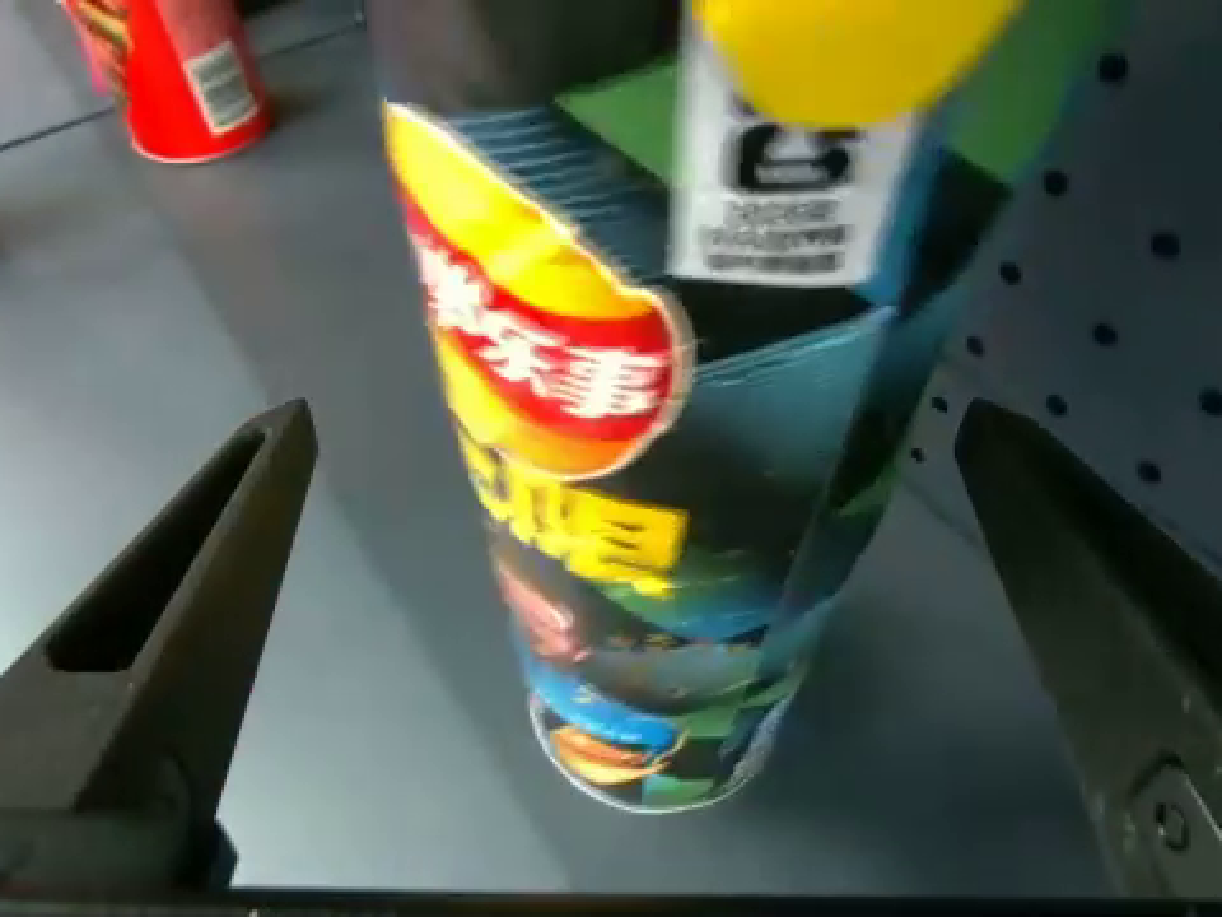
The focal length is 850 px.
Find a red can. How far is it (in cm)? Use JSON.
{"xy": [166, 47], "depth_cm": 34.5}
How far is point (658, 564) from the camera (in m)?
0.117
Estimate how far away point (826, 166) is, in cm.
6.8
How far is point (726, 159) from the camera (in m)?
0.068
